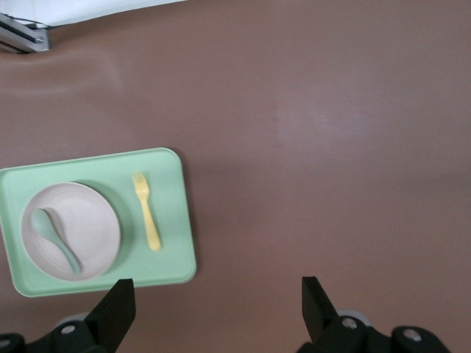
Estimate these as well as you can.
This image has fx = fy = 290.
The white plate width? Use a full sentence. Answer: The width across the white plate works out to 18.7 centimeters.
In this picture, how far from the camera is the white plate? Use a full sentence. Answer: The estimated depth of the white plate from the camera is 56.3 centimeters.
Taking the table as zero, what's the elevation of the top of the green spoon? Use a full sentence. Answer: Measured up from the table, the highest point of the green spoon is at 3.3 centimeters.
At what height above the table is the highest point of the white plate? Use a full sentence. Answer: The top of the white plate is 2.1 centimeters above the table.
